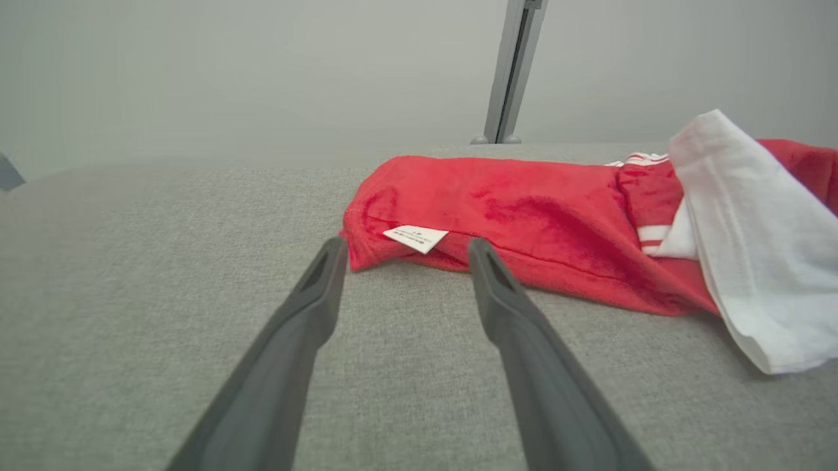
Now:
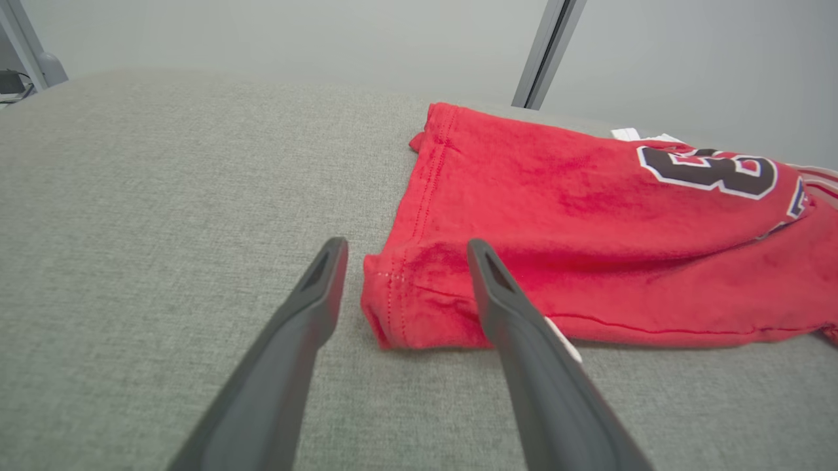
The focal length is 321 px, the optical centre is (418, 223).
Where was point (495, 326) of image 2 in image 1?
on the gripper
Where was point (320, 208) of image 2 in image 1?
hidden
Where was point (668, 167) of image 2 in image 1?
moved
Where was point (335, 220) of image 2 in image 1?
hidden
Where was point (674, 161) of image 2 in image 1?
moved
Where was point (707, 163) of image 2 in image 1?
moved
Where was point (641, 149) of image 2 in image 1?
moved
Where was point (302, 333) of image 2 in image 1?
on the gripper
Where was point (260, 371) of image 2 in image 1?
on the gripper
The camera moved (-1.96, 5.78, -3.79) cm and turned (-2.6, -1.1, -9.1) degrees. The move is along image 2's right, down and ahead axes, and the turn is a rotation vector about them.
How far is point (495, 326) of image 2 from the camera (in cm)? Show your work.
Match in image 1: it moves with the camera, so can't triangulate
Estimated depth ≈ 8.0 cm
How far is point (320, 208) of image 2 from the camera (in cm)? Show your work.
Match in image 1: hidden, so can't triangulate
Estimated depth ≈ 19.1 cm
